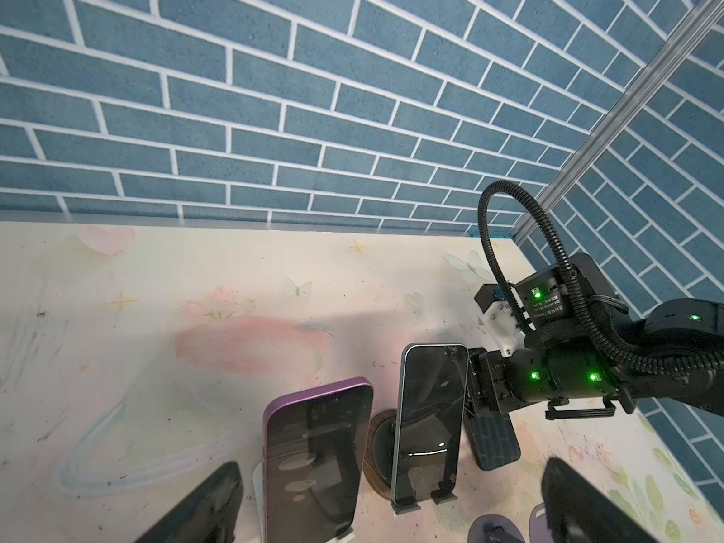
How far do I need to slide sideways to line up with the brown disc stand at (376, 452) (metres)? 0.017 m left
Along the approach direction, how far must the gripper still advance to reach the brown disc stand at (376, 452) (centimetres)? 16.1 cm
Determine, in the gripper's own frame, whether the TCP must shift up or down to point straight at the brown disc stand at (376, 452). down
